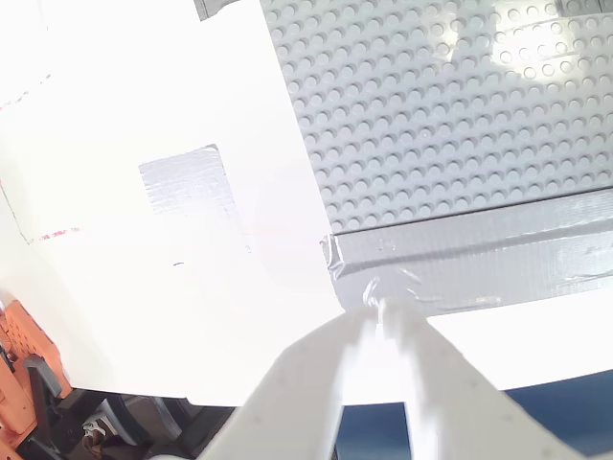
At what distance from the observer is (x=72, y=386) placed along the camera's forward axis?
0.35m

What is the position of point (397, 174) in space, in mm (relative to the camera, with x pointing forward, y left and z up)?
(201, -30, 12)

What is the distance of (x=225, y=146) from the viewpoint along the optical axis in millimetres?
221

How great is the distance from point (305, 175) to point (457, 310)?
0.356 feet

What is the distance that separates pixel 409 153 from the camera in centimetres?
19.6

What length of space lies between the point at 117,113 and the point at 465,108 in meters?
0.20

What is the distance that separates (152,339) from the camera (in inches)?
11.35

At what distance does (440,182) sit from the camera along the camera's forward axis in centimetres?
19.7

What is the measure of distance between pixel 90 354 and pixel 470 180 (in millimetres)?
344

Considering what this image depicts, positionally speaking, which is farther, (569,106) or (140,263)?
(140,263)

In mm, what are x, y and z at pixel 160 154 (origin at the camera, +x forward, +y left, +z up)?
(234, 102, 27)

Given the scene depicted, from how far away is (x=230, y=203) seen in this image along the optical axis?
232mm

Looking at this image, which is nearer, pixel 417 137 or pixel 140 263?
pixel 417 137

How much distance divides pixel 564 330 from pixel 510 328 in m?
0.03

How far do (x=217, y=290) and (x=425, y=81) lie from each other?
0.571 ft

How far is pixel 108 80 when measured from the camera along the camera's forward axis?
228mm

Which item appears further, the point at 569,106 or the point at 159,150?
the point at 159,150

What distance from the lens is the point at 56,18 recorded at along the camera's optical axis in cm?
22.5

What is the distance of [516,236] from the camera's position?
195 mm

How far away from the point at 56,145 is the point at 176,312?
0.15 meters

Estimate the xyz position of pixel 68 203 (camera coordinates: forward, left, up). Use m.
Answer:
(0.268, 0.195, -0.003)
